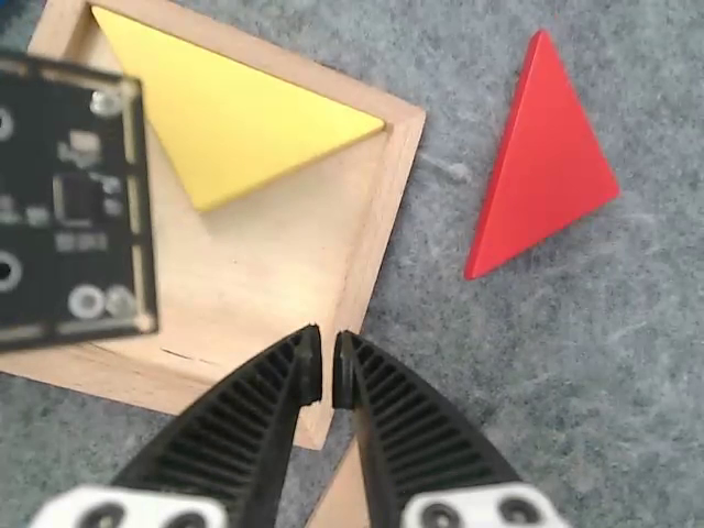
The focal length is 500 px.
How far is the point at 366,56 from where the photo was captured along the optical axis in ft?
0.589

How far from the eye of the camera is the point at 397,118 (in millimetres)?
174

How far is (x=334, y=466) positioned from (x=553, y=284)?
0.347 ft

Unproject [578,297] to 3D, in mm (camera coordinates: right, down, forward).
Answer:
(89, 15, 194)

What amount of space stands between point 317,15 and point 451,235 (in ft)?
0.300

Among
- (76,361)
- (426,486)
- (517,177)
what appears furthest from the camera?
(517,177)

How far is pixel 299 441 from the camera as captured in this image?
17.0cm

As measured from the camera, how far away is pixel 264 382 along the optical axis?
0.345 feet

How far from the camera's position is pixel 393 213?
0.570ft

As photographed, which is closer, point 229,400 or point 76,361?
point 229,400

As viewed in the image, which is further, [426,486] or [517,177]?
[517,177]

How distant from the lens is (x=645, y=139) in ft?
0.664

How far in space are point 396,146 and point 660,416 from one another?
14.9 centimetres

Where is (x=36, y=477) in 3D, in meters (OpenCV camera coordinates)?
(-0.096, 0.068, 0.155)

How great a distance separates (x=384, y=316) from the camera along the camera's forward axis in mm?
178

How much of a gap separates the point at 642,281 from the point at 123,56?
206 mm

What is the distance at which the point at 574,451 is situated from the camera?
19.1cm
